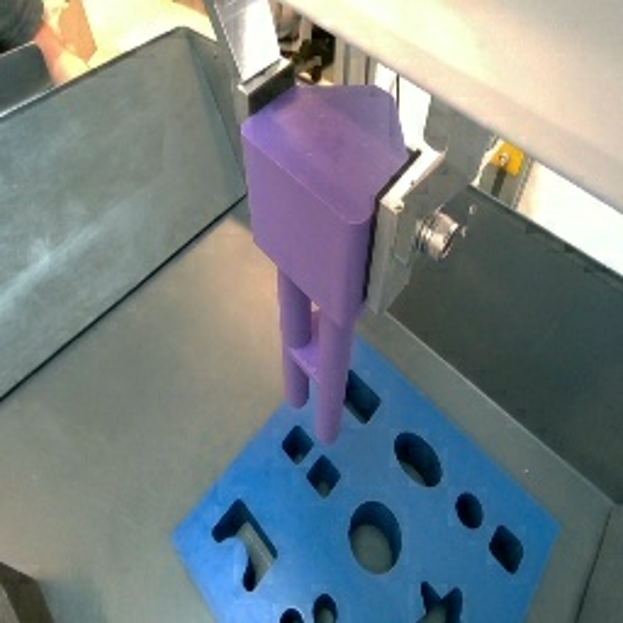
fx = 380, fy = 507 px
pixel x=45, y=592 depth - 333 mm
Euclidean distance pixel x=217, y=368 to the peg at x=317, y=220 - 346 mm
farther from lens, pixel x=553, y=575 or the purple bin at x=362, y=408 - can't see any purple bin
